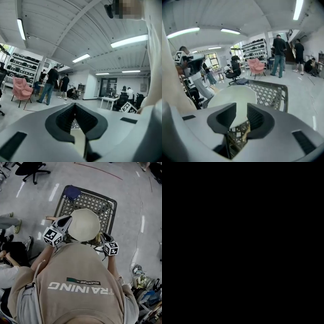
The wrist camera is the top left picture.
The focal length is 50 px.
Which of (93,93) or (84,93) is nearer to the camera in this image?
(84,93)

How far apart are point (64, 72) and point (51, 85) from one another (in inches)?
174.30

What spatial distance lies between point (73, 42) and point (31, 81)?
10.341ft

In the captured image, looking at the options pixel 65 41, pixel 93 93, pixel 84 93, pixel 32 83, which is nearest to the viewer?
pixel 65 41

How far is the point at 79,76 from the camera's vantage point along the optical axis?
17.009 ft

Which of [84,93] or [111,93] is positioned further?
[84,93]

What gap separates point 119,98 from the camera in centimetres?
231.9

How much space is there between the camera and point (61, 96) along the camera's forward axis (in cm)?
337.7

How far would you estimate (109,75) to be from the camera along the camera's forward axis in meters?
5.183

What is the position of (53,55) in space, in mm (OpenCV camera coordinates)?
(-1931, -1845, 3171)

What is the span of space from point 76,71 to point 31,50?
4474mm

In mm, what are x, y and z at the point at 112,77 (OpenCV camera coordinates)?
(3347, -368, 5125)

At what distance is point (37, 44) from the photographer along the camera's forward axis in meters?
1.941

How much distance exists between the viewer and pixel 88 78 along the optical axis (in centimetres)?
459.1

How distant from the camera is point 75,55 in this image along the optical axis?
2925mm

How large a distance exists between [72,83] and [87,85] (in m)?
1.827

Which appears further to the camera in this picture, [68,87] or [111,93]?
[68,87]

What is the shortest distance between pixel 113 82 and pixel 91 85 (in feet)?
8.520

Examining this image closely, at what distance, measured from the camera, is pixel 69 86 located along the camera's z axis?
5535 mm

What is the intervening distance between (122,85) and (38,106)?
6.550 metres

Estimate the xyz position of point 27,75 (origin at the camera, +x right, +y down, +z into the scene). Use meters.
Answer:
(-2.972, -0.271, 1.978)

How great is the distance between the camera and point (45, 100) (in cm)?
215.5

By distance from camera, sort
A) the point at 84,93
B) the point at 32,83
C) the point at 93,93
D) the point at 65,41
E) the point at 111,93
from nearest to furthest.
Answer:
the point at 65,41, the point at 32,83, the point at 111,93, the point at 84,93, the point at 93,93
